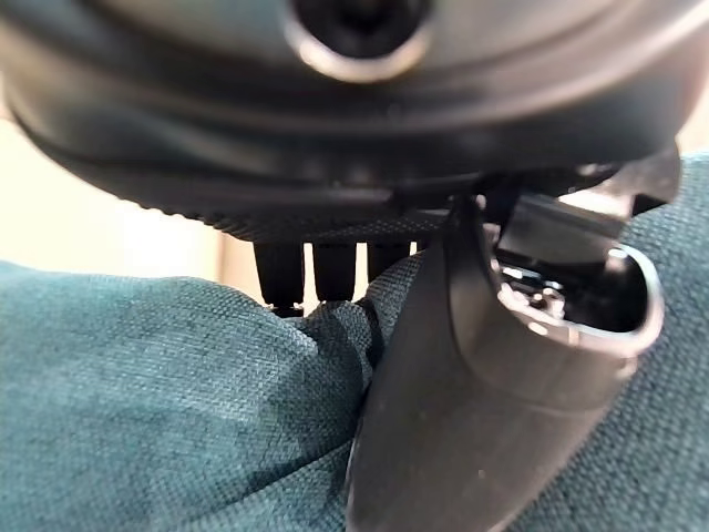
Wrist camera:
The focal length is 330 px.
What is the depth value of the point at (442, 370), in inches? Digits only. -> 2.7
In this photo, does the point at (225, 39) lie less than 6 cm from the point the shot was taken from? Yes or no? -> Yes
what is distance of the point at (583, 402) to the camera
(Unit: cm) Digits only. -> 6.2
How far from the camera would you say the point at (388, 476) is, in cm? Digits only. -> 8.5
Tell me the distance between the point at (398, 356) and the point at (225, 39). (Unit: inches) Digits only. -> 2.7
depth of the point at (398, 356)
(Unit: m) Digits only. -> 0.082
